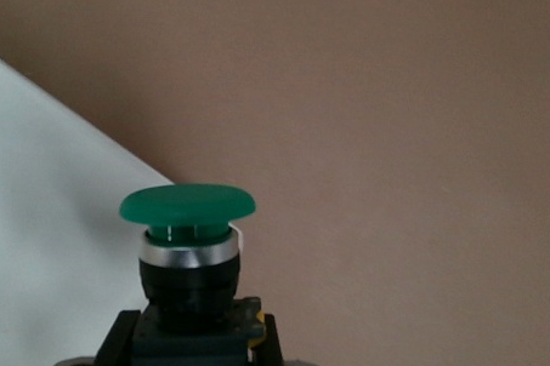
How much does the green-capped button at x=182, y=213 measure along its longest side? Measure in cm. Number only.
3.9
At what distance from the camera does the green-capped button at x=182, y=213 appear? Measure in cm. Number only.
14.0
